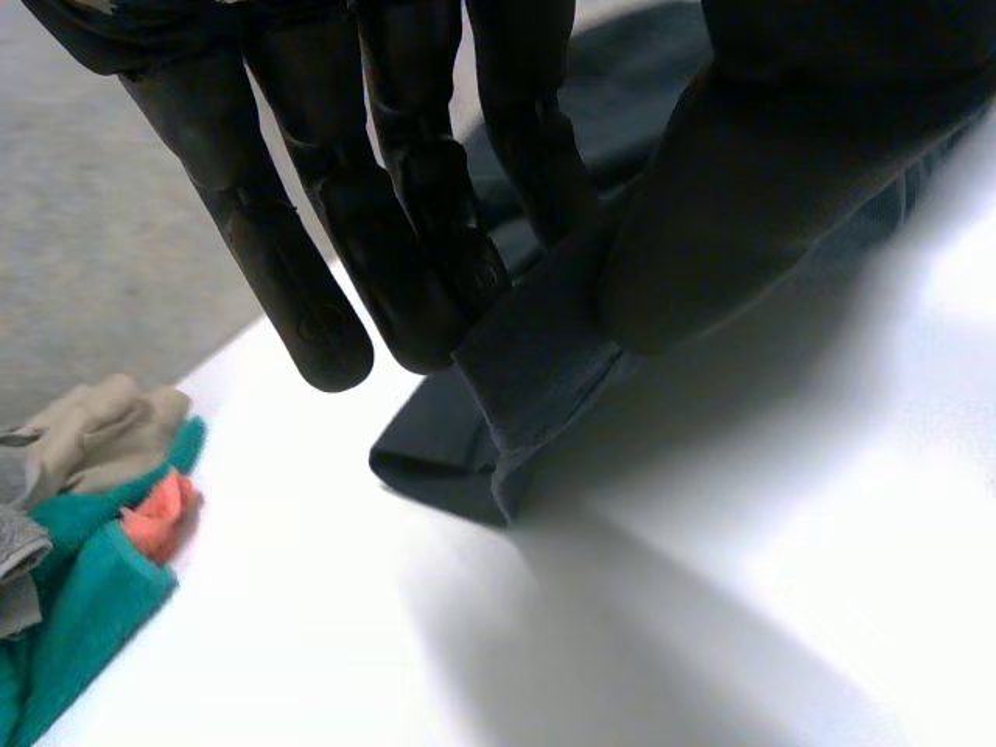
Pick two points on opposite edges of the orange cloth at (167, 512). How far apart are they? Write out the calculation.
True span ≈ 5.3 cm
Edges: (134, 545), (194, 486)
Span in pixels = √((194 - 134)² + (545 - 486)²) = 84 px
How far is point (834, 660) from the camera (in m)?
0.178
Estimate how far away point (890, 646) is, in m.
0.175
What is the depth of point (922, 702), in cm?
16.3
